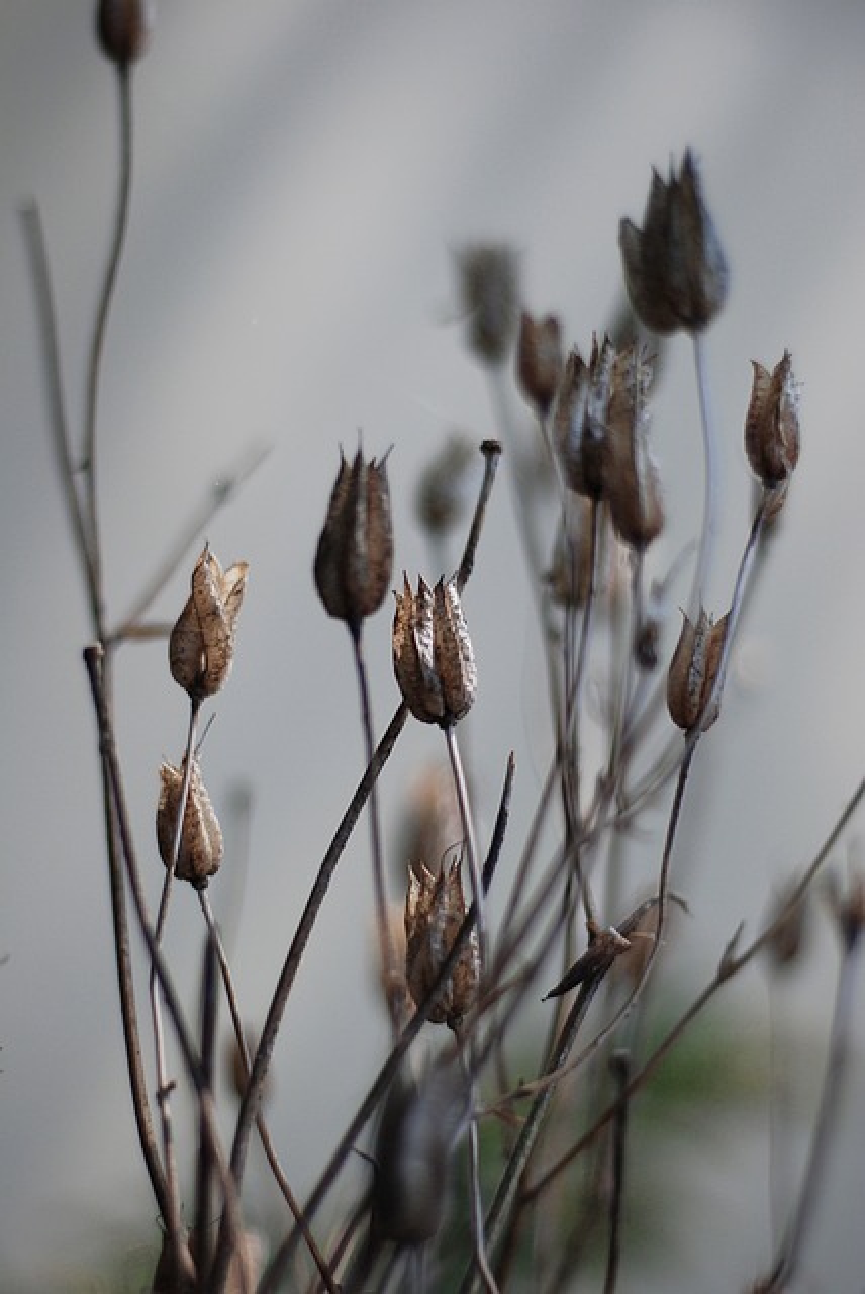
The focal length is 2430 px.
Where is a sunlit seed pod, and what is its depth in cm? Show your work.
Pixel: (356, 542)
Edge pixels: (352, 631), (362, 453)
Size in pixels = sqrt((362 - 352)^2 + (631 - 453)^2) = 178 px
Real size: about 1.8 cm
Depth = focal length * real size / size in pixels = 2430 * 1.8 / 178 = 24.6 cm
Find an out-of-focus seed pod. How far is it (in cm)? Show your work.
Pixel: (631, 453)
Edge pixels: (627, 348), (637, 548)
Size in pixels = sqrt((637 - 627)^2 + (548 - 348)^2) = 200 px
Real size: about 2.1 cm
Depth = focal length * real size / size in pixels = 2430 * 2.1 / 200 = 25.5 cm
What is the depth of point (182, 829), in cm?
25.2
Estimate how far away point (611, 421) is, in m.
0.255
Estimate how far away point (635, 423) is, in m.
0.254
